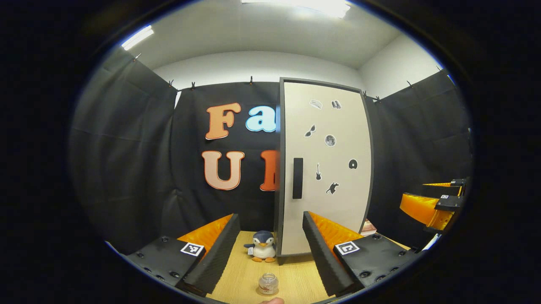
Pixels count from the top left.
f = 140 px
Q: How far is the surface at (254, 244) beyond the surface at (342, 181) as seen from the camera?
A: Around 0.108 m, I think.
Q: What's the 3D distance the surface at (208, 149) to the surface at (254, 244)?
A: 0.802 m or so.
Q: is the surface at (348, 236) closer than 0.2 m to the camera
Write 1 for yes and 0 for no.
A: 1
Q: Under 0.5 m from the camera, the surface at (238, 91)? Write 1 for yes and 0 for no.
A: 0
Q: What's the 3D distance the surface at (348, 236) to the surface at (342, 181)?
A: Close to 0.408 m.
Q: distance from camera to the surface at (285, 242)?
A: 0.422 m.
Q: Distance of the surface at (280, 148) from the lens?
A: Approximately 0.461 m.
